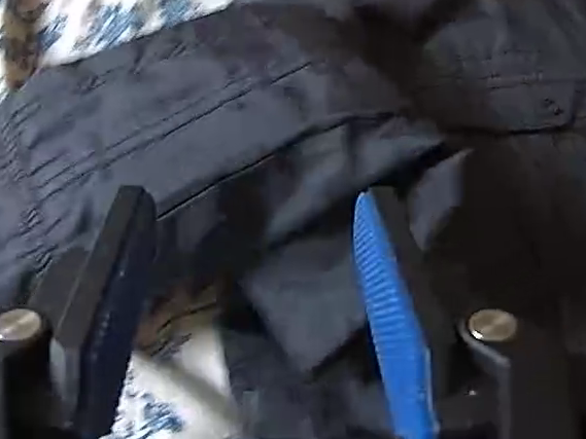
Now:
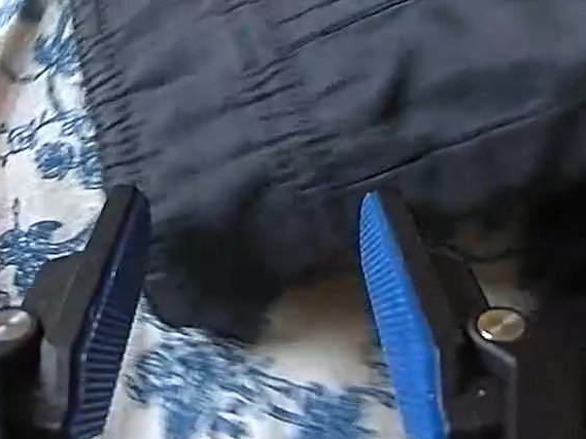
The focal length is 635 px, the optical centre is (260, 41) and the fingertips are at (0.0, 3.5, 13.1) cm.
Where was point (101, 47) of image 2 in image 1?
out of view
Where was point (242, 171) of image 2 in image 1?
[18, 269]
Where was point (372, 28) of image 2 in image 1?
[77, 186]
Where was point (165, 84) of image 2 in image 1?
out of view
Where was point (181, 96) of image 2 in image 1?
out of view
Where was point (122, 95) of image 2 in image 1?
out of view
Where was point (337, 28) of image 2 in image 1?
[61, 188]
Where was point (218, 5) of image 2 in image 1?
[10, 181]
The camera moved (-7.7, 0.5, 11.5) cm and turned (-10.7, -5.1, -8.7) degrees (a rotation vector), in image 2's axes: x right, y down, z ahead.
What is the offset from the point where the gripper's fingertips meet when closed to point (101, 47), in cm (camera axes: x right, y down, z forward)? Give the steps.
Same point in image 1: out of view, so can't triangulate
Depth by eye ~ 15.4 cm
Right of the camera = (x - centre x) * depth / focal length = (101 - 260) * 15.4 / 635 = -3.9 cm
Down from the camera = (y - centre y) * depth / focal length = (47 - 41) * 15.4 / 635 = 0.1 cm
From the fingertips = (right, down, depth) - fingertips = (-3.9, 0.1, 15.4) - (0.0, 3.5, 13.1) = (-3.9, -3.4, 2.3) cm
If I closed now, would that point be between the fingertips? no
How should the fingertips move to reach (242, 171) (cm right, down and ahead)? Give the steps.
Same point in image 1: (18, 269)
Lens distortion: too large to triangulate
Depth by eye ~ 12.6 cm
Right of the camera = (x - centre x) * depth / focal length = (242 - 260) * 12.6 / 635 = -0.4 cm
Down from the camera = (y - centre y) * depth / focal length = (171 - 41) * 12.6 / 635 = 2.6 cm
From the fingertips = (right, down, depth) - fingertips = (-0.4, 2.6, 12.6) - (0.0, 3.5, 13.1) = (-0.4, -0.9, -0.5) cm
If I closed now, would that point be between the fingertips? yes
